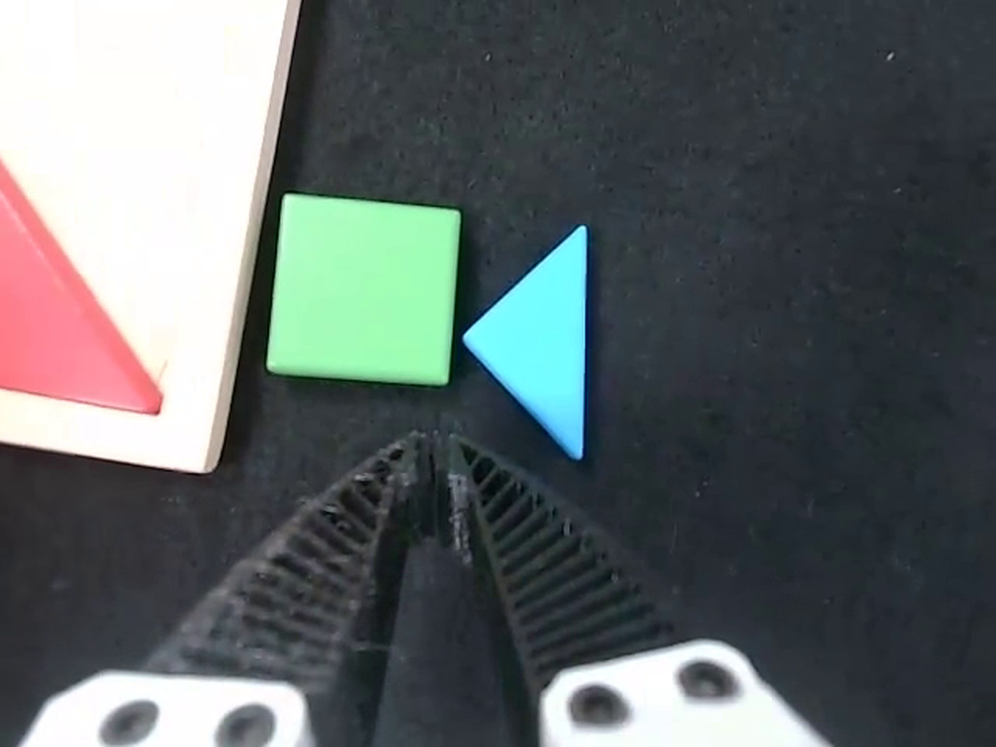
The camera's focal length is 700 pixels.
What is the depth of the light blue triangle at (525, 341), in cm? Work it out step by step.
Physical size ≈ 2.6 cm
Endpoints: (462, 340), (585, 343)
Size in the image = √((585 - 462)² + (343 - 340)²) = 123 px
Depth = focal length · physical size / size in the image = 700 · 2.6 / 123 = 14.8 cm
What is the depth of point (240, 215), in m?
0.147
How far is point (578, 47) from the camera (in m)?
0.162
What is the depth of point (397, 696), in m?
0.148
